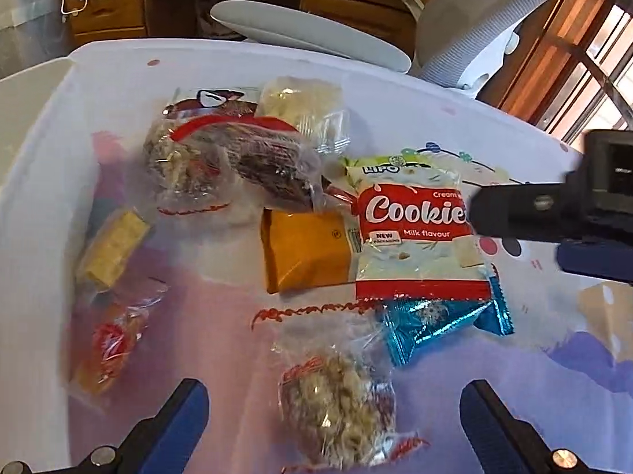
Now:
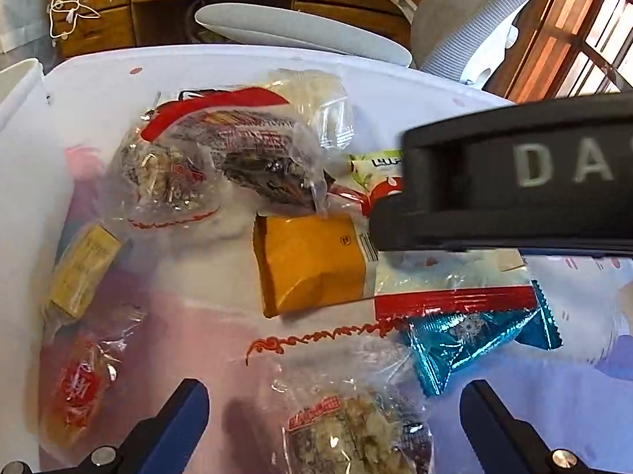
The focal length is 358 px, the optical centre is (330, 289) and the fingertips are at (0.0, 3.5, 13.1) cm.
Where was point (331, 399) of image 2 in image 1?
[317, 359]
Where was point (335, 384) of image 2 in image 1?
[321, 348]
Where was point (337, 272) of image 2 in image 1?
[327, 259]
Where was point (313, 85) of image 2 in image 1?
[318, 96]
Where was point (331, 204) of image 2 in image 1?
[326, 203]
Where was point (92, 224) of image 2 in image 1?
[124, 210]
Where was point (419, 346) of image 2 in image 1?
[390, 323]
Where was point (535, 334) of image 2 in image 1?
[490, 321]
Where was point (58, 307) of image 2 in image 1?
[96, 278]
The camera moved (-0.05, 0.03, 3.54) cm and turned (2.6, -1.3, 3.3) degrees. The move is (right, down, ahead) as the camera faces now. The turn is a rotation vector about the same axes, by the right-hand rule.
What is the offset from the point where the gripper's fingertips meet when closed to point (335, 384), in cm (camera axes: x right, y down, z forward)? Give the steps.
In image 1: (321, 348)
Lens distortion: too large to triangulate
Depth ≈ 12.5 cm
Right of the camera = (x − centre x) × depth ÷ focal length = (335 − 330) × 12.5 ÷ 358 = 0.2 cm
Down from the camera = (y − centre y) × depth ÷ focal length = (384 − 289) × 12.5 ÷ 358 = 3.3 cm
Offset = (right, down, depth) − fingertips = (0.2, 3.3, 12.5) − (0.0, 3.5, 13.1) = (0.2, -0.2, -0.6) cm
Between the fingers? yes
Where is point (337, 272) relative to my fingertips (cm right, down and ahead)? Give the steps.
In image 1: (327, 259)
Lens distortion: small
With the camera's turn undone = (327, 259) rotated by (-2.6, 1.3, -3.3) degrees = (334, 275)
Disparity in x = 334 − 337 = -3 px, too small to triangulate
Depth ≈ 14.8 cm
Right of the camera = (x − centre x) × depth ÷ focal length = (337 − 330) × 14.8 ÷ 358 = 0.3 cm
Down from the camera = (y − centre y) × depth ÷ focal length = (272 − 289) × 14.8 ÷ 358 = -0.7 cm
Offset = (right, down, depth) − fingertips = (0.3, -0.7, 14.8) − (0.0, 3.5, 13.1) = (0.3, -4.2, 1.7) cm
Between the fingers? no
